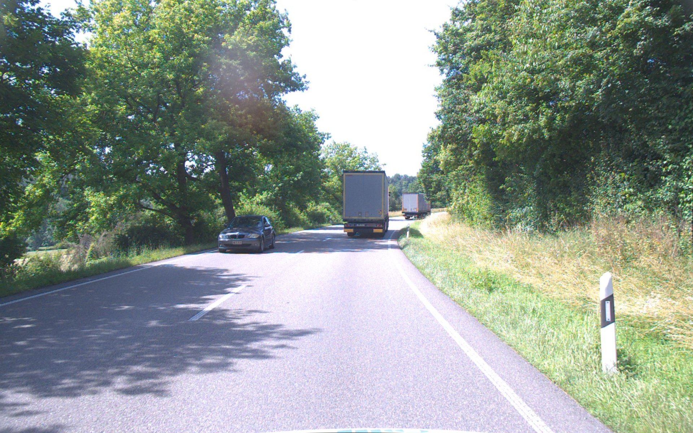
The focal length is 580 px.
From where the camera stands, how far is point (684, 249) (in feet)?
36.2

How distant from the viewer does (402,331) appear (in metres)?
7.66

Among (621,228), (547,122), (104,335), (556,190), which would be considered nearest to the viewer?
(104,335)

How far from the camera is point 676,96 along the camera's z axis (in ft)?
37.7

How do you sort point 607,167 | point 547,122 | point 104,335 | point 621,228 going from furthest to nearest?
1. point 547,122
2. point 607,167
3. point 621,228
4. point 104,335

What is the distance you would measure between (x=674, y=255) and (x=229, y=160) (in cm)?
3193

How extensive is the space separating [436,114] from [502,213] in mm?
5481

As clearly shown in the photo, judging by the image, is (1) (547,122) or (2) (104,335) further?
(1) (547,122)

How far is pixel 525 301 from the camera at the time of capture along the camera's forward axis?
349 inches

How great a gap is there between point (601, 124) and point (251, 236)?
44.2 feet

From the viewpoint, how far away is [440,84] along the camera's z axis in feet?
87.8

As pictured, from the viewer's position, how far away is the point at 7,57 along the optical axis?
38.5ft

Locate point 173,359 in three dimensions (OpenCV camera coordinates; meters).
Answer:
(-1.89, 1.49, 6.19)

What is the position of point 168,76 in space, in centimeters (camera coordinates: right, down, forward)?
(-756, -535, 2392)

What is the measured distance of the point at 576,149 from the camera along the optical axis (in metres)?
17.6

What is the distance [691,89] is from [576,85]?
3508 mm

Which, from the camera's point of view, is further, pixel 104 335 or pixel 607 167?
pixel 607 167

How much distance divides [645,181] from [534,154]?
6.47 meters

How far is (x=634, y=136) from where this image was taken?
14108 mm

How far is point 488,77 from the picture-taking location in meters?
18.6

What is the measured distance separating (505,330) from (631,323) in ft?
6.40

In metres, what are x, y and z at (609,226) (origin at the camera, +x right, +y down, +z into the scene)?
(5.96, 0.30, 13.51)
